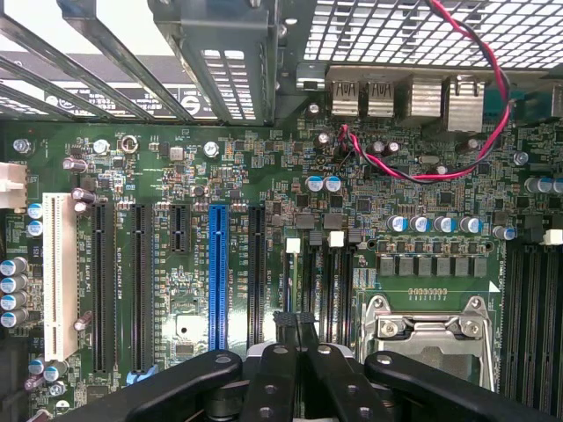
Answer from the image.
Input: Pixel column 419, row 327 and pixel column 122, row 41: distance?
(A) 12.4 cm
(B) 18.7 cm
Output: B
Input: How far from pixel column 485, row 197 is pixel column 134, row 83?
(A) 137.6 cm
(B) 36.1 cm
(C) 18.5 cm
(D) 70.5 cm
Output: C
Input: Determine whether pixel column 75, row 94 is positioned at a distance of less than 9.4 cm from the camera.
(A) Yes
(B) No
Output: B
Input: Please tell me the depth of pixel column 134, row 83 as seen from the camera.
(A) 12.5 cm
(B) 5.9 cm
(C) 26.4 cm
Output: A
Input: Please tell me the depth of pixel column 485, row 197 as seen from the camera.
(A) 9.1 cm
(B) 4.3 cm
(C) 19.3 cm
(D) 2.1 cm
Output: C
